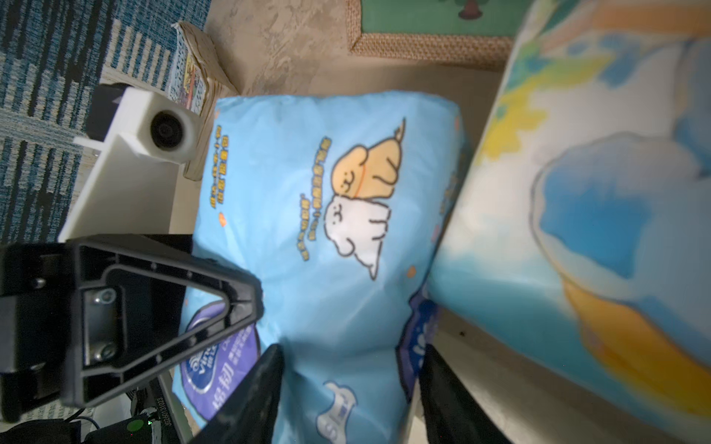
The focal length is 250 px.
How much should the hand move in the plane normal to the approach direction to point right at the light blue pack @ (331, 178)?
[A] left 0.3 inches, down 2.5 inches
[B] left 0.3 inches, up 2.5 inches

B

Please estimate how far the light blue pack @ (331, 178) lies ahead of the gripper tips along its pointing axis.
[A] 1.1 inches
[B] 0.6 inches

B

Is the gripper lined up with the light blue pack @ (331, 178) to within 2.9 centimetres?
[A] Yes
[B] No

B

